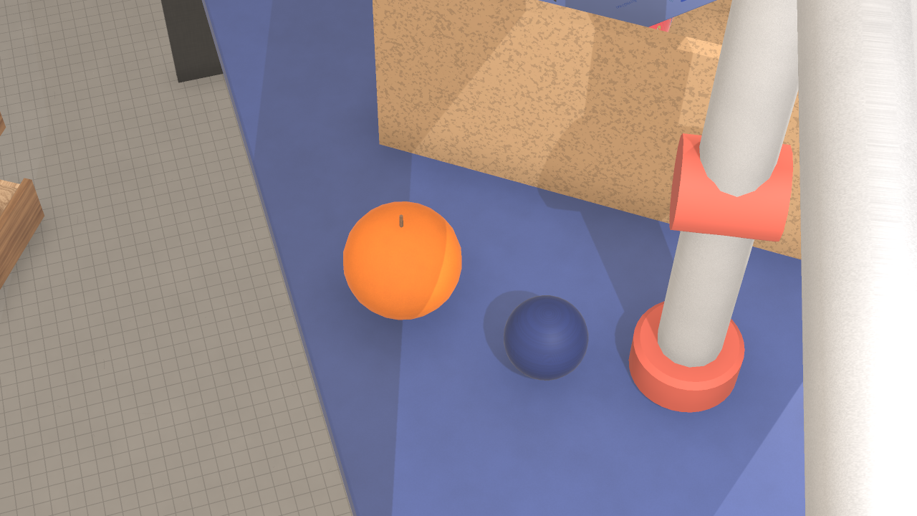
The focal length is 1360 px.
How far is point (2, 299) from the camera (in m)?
1.91
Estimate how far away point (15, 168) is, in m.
2.06
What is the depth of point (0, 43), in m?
2.22
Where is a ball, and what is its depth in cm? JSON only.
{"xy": [546, 337], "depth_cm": 87.9}
